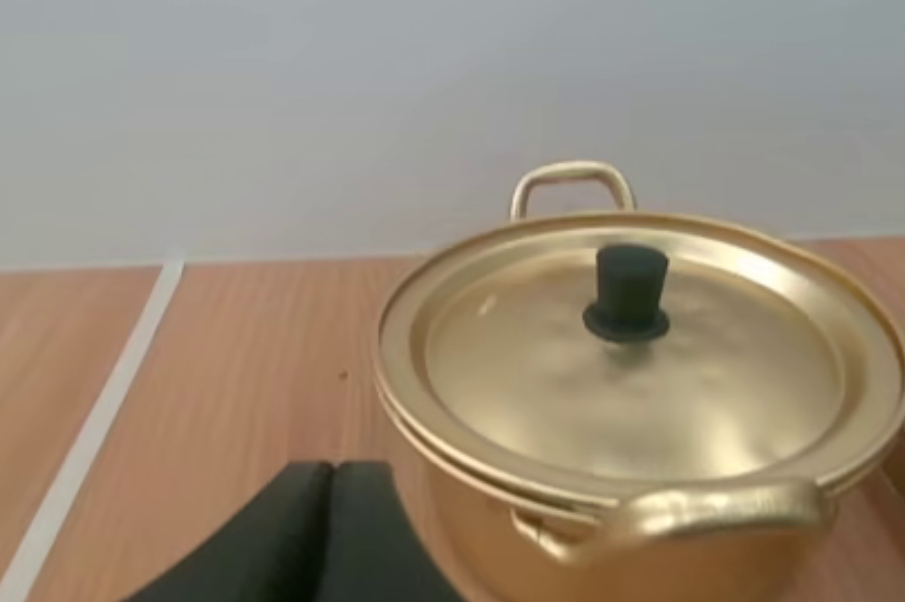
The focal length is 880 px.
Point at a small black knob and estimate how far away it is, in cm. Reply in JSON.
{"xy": [628, 292], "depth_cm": 27.4}
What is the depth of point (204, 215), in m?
0.489
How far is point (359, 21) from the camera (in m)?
0.437
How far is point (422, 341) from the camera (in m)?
0.293
